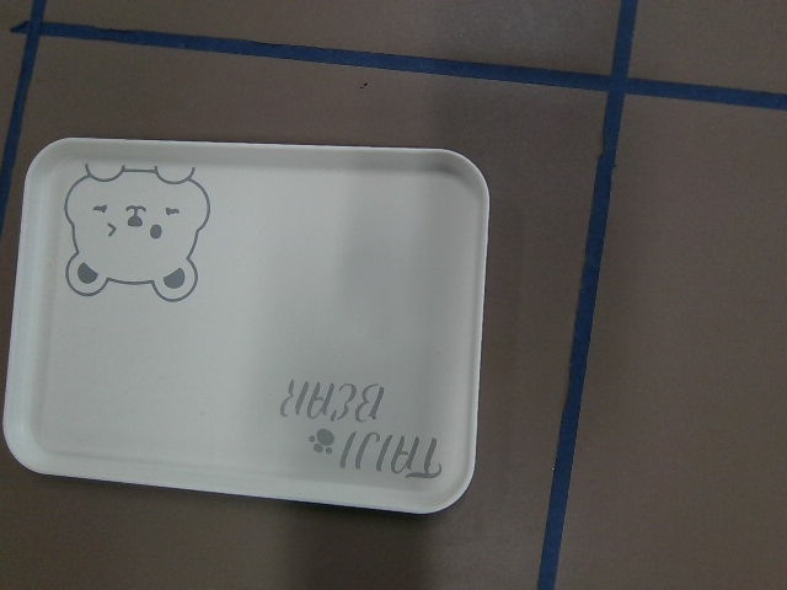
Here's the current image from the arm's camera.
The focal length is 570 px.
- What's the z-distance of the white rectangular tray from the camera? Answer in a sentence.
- From the viewpoint of this photo, the white rectangular tray is 36.7cm away.
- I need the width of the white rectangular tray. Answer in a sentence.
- The white rectangular tray measures 31.2cm across.
